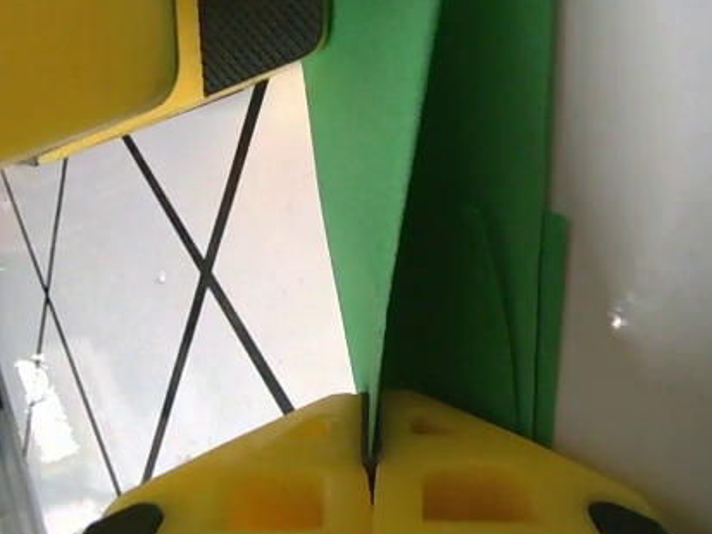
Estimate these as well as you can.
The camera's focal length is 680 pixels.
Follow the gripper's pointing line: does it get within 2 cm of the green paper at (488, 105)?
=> No
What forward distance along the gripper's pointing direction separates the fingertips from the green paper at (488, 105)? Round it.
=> Approx. 1 cm
